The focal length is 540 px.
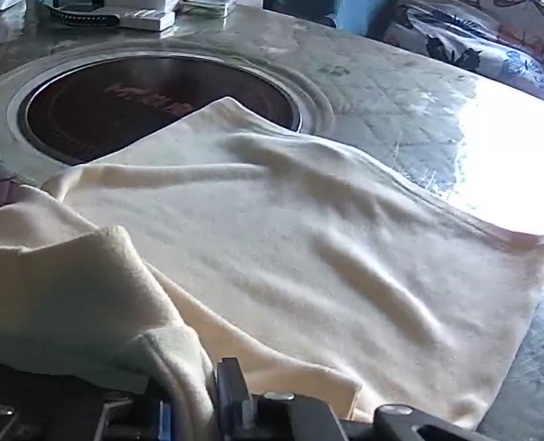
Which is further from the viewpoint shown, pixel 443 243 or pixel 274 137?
pixel 274 137

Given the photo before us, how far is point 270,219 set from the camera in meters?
0.318

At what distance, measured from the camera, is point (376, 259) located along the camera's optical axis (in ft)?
0.992

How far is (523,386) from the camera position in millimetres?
246

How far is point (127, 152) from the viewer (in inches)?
14.11

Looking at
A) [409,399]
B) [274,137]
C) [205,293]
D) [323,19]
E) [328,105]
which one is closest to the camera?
[409,399]

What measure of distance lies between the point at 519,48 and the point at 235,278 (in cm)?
181.2

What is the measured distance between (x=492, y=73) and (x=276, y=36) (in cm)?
122.7

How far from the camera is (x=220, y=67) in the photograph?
0.530 meters

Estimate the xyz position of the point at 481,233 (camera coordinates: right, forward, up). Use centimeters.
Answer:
(13.8, 33.6, -0.7)

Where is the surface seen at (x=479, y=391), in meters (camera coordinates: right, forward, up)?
(0.101, 0.235, -0.079)

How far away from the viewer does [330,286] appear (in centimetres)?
28.0

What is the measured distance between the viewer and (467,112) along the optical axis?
0.524 meters

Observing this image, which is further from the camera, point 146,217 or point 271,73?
point 271,73

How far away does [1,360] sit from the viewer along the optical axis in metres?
0.188

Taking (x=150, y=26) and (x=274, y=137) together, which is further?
(x=150, y=26)

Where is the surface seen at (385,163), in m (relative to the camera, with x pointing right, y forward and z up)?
(0.089, 0.410, 0.044)

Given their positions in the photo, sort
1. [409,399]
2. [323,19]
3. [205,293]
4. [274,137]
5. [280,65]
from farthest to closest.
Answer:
[323,19], [280,65], [274,137], [205,293], [409,399]

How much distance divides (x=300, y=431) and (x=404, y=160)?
0.360 meters

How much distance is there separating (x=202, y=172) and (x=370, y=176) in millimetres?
113

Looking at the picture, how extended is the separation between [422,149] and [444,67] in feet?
0.847

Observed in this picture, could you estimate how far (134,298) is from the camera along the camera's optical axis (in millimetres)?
157

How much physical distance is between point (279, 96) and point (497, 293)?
0.280 metres
